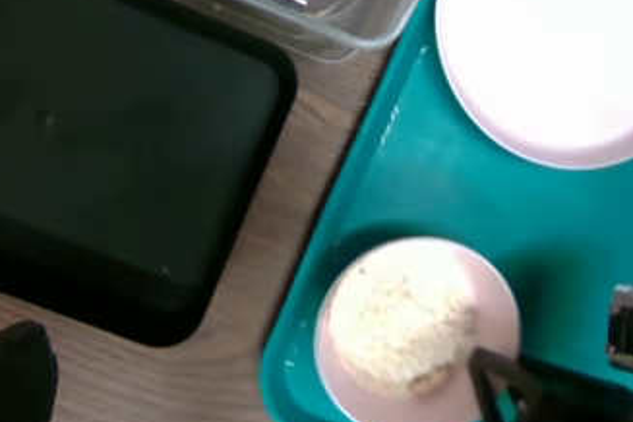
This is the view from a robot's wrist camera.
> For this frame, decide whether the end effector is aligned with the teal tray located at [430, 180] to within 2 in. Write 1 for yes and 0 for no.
0
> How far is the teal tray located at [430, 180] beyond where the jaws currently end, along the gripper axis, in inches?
It's 11.2 in.
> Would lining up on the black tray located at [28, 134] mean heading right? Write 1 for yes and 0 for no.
0
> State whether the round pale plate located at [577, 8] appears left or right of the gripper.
Going by the photo, right.
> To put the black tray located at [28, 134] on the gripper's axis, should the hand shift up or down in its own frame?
It's down.
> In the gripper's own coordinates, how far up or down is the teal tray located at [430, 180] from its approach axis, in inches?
Shift 5.3 in down.
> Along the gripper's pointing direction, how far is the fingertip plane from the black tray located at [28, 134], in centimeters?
That'd be 26.8 cm.
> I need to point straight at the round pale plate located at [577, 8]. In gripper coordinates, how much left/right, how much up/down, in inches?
Go 5.7 in right and 1.4 in down.
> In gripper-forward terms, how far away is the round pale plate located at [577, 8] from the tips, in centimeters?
Around 33.8 cm forward.
